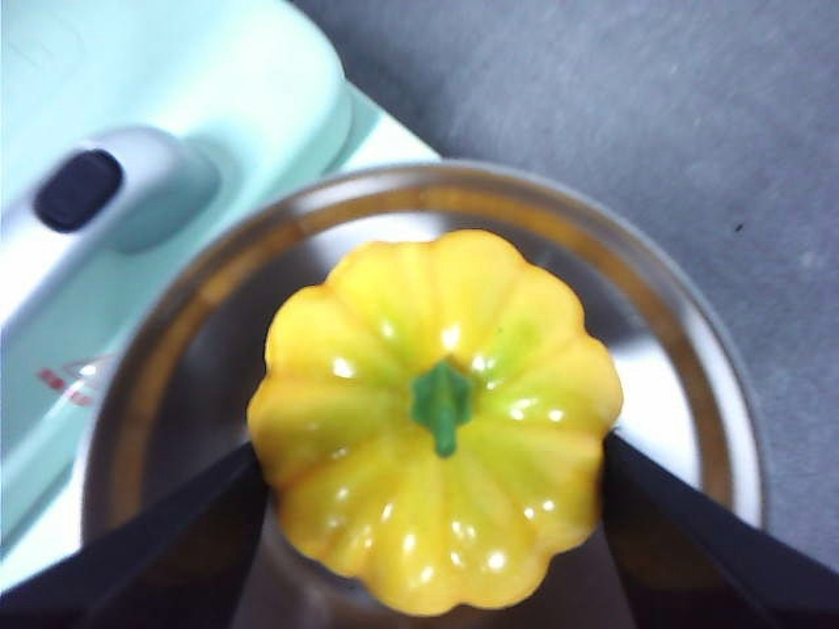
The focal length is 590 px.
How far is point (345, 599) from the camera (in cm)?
18.8
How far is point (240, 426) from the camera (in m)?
0.171
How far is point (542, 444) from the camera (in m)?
0.102
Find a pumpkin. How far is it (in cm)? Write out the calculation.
Location: (438, 419)
Opposite edges: (256, 450), (621, 399)
Size in the image = sqrt((621 - 256)**2 + (450 - 399)**2) = 369 px
Actual size ~ 6.6 cm
Depth = focal length * actual size / size in the image = 590 * 6.6 / 369 = 10.6 cm
